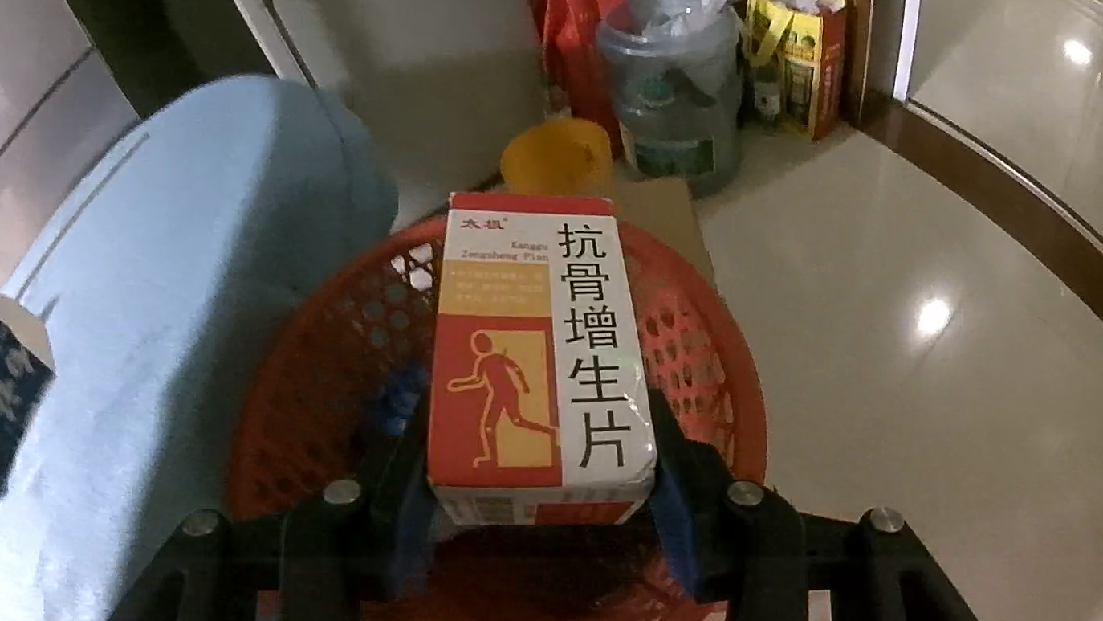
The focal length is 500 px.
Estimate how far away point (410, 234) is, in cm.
27.0
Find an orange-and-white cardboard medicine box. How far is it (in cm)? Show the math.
Location: (539, 399)
Edge pixels: (433, 359), (641, 359)
Span in the image = 641 − 433 = 208 px
Physical span ≈ 4.6 cm
Distance from the camera = focal length × physical span ÷ span in the image = 500 × 4.6 ÷ 208 = 11.1 cm
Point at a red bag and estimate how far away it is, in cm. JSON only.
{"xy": [575, 70], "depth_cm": 98.1}
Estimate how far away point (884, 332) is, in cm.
69.8
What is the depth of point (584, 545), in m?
0.224
